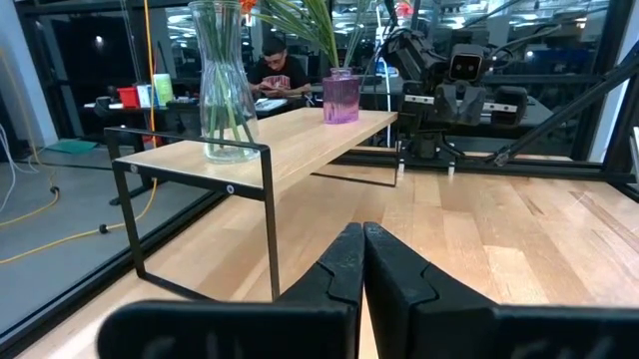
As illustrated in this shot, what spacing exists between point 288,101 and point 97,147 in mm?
2943

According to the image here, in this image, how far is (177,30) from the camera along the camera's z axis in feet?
11.031

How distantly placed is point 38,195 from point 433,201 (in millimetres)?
3257

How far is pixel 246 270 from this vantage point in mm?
397

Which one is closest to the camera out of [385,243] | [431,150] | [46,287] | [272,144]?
[385,243]

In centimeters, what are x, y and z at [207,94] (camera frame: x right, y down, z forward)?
(-10.8, -8.3, 30.2)

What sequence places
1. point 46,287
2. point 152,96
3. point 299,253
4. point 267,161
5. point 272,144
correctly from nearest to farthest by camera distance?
point 267,161
point 272,144
point 299,253
point 46,287
point 152,96

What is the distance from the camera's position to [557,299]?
34.1cm

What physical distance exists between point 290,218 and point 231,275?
0.510ft

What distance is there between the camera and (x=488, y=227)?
0.482m

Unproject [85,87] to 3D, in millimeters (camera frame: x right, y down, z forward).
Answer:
(-2636, -1064, 3558)

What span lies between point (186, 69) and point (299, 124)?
136.67 inches

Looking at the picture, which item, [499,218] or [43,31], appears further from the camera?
[43,31]

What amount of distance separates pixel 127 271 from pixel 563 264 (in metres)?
0.539

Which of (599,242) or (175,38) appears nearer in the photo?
(599,242)

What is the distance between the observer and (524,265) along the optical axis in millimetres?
395

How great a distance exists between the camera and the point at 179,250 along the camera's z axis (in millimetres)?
441

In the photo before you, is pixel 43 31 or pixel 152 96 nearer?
pixel 152 96

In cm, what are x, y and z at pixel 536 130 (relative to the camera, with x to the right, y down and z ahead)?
(43.2, -10.6, 64.5)

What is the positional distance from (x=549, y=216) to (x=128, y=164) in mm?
594

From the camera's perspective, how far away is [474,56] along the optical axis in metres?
0.508

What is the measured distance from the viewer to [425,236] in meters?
0.465

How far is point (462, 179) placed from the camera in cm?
67.3
